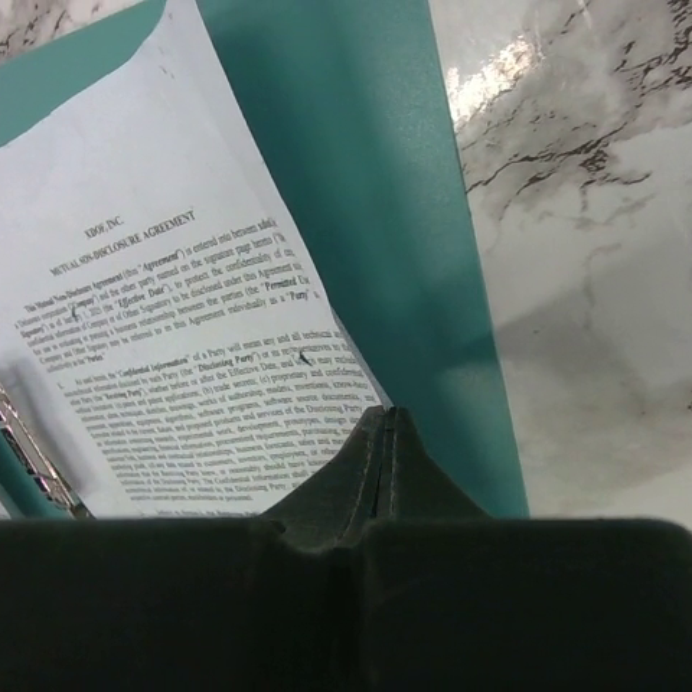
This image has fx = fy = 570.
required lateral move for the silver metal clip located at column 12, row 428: left
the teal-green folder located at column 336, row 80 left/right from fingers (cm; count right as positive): -1.2
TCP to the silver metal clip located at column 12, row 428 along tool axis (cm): 5.3
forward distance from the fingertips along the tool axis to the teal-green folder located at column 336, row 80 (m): 0.060
